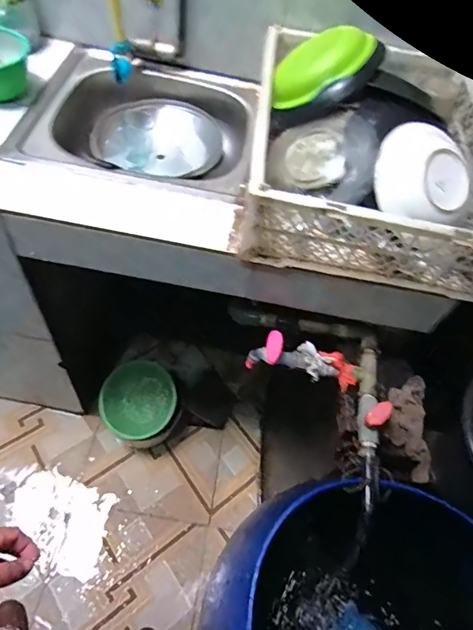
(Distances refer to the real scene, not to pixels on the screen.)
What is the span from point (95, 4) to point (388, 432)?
0.993 m

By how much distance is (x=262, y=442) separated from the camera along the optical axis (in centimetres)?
141.5

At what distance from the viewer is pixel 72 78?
87.0 centimetres

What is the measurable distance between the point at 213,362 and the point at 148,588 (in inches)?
28.37

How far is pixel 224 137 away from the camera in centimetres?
87.5

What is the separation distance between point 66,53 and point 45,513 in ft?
3.883

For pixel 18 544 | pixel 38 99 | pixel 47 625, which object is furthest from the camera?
pixel 47 625

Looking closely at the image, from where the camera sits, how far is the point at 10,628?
1.061 meters

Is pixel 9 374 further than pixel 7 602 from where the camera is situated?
Yes

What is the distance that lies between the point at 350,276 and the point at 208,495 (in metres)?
0.941

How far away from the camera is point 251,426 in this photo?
1458 millimetres

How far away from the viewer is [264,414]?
143.8cm

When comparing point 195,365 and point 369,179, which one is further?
point 195,365

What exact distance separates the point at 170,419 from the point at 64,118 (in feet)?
2.678

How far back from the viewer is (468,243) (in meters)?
0.574

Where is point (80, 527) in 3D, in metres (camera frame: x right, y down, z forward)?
(-0.448, 0.608, 1.233)

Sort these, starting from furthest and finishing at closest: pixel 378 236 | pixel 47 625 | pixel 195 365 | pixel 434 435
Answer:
pixel 195 365, pixel 47 625, pixel 434 435, pixel 378 236

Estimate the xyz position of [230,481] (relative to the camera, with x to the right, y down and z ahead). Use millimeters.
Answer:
(-19, 526, 1359)

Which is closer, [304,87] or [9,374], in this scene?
[304,87]

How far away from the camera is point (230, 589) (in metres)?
0.625

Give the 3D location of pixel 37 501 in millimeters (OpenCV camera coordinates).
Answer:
(-577, 542, 1248)

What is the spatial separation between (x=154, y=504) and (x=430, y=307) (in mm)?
1009

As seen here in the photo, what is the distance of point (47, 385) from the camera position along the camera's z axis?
1.402 m
